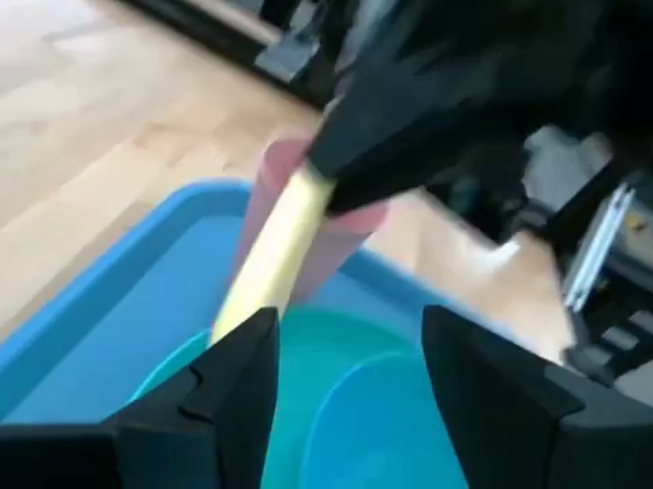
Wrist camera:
What's the remaining forward stroke to the pink cup at pixel [346, 231], in centimetres? Roughly is fine. Digits only.
13
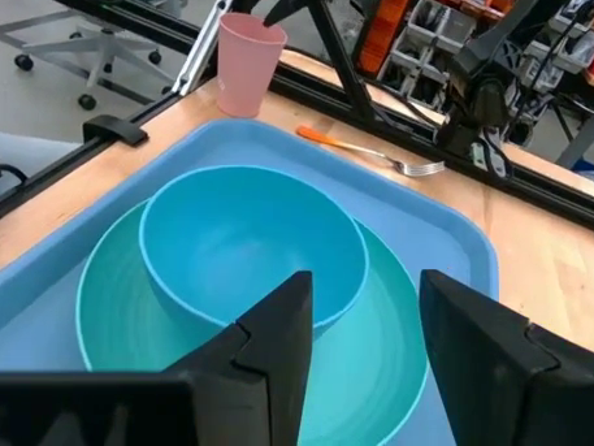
What's the remaining forward stroke to the bowl at pixel [242, 225], in centimetres? Roughly is fine. Digits only.
20
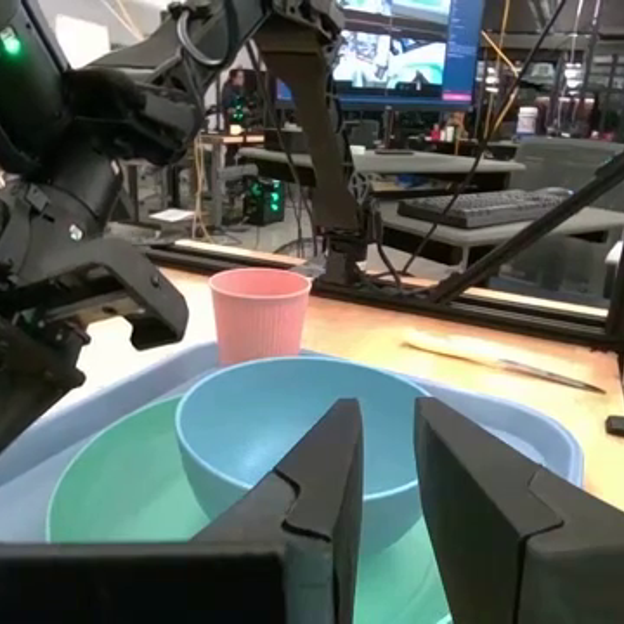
What's the remaining forward stroke to the pink cup at pixel [259, 309], in centimetres? Roughly is fine. Digits only.
31
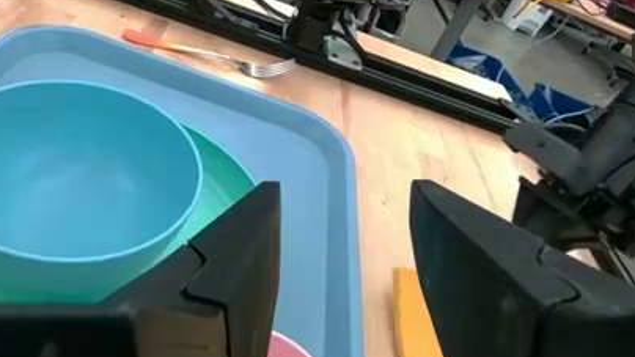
What's the remaining forward stroke to the bowl at pixel [63, 164], in centimetres? Roughly is fine. Digits only.
20
